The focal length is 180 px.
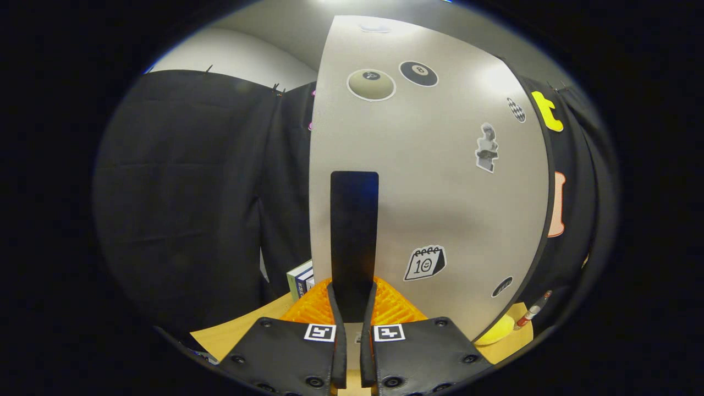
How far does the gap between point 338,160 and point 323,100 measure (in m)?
0.066

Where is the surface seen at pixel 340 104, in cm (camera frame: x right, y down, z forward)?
(-1.4, -9.9, 13.2)

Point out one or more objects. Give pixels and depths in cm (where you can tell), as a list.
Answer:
- pale grey flat cabinet door (440, 181): 14.1 cm
- tall black flat handle (354, 236): 12.0 cm
- light wooden desk (242, 330)

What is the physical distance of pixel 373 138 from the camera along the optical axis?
0.137 meters

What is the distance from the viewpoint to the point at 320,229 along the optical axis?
0.138m

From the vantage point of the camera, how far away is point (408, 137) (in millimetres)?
136

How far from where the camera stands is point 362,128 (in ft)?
0.446

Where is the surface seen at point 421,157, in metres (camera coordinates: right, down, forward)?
(0.053, -0.045, 0.138)

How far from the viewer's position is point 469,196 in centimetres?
14.5

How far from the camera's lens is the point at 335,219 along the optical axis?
0.389 feet

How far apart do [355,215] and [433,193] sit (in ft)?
0.238

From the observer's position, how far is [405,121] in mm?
135

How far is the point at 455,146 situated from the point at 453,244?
10.5cm

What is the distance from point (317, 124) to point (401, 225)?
0.391ft

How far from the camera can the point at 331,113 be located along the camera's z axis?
13.3 centimetres
